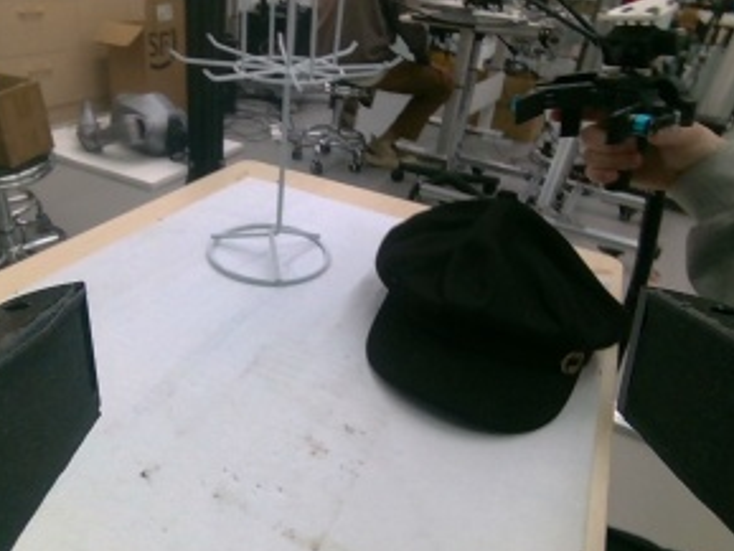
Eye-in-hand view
How far is pixel (453, 189) from me, looking through this camera in inches? Pixel (453, 189) sits about 116.7 inches away.
How far is pixel (504, 321) from me, looking through this camera in inches? Pixel (504, 321) sits about 17.4 inches away.
How far is pixel (501, 311) from me, looking through this camera in inches? Pixel (501, 311) sits about 17.4 inches away.
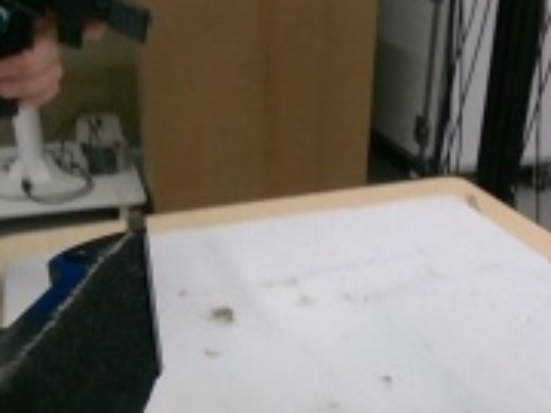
How far is pixel (500, 157) from me, looking through this camera in inches? Pixel (500, 157) sits about 61.7 inches away.
How far is pixel (543, 399) from me, looking through this camera in inches? Pixel (543, 399) sits about 17.9 inches away.
How far is pixel (240, 47) from me, looking through this camera in inches? Pixel (240, 47) sits about 82.2 inches away.
